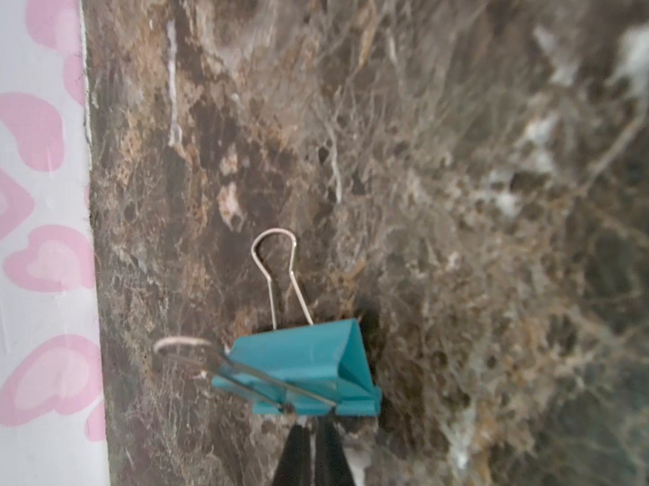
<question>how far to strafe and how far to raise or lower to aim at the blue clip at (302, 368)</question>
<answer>left: 0.002 m, then up: 0.027 m</answer>
